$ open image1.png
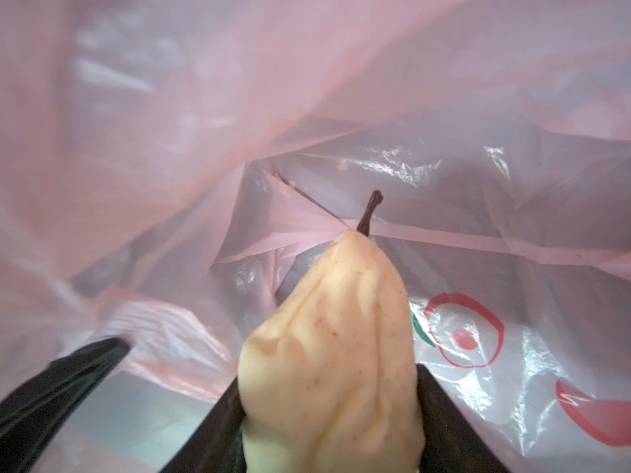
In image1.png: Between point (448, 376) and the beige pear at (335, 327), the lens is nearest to the beige pear at (335, 327).
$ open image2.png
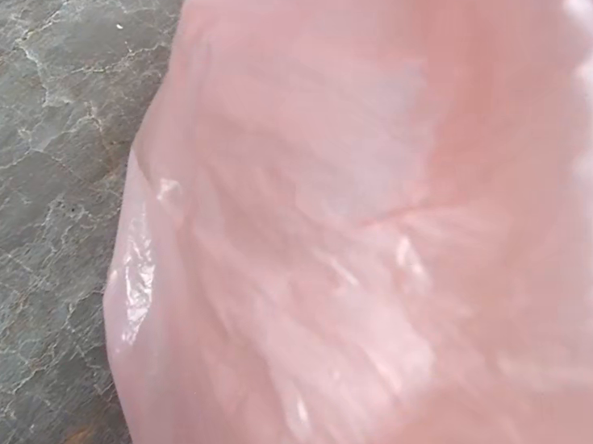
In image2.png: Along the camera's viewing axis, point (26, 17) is 11.8 inches out.
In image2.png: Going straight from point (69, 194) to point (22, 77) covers 2.8 inches.
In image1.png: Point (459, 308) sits 7.0 inches from the camera.
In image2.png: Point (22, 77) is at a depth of 11.2 inches.
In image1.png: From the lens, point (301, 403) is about 2.7 inches away.
